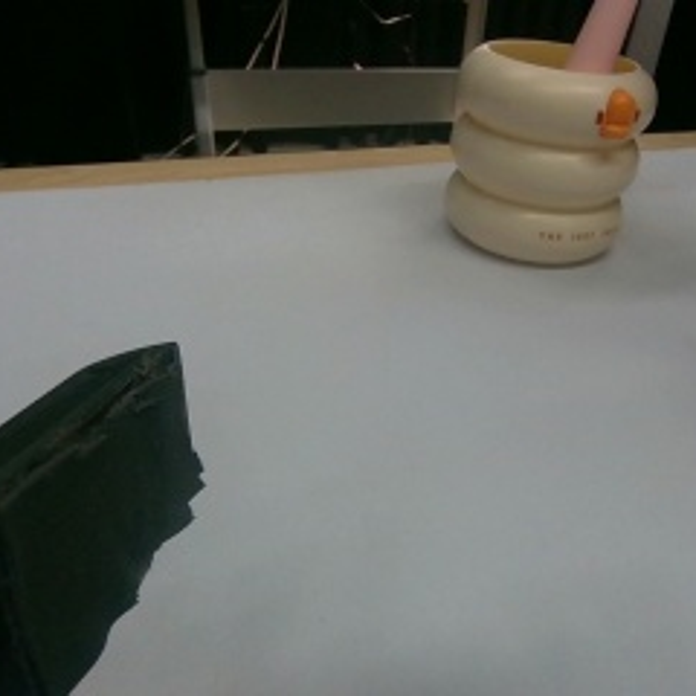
Can you estimate how wide the cream ribbed container actually is? In cm, please. Return JSON. Answer: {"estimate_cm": 9.7}
At what distance from the camera does the cream ribbed container appear? In cm, please. Return JSON. Answer: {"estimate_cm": 29.6}
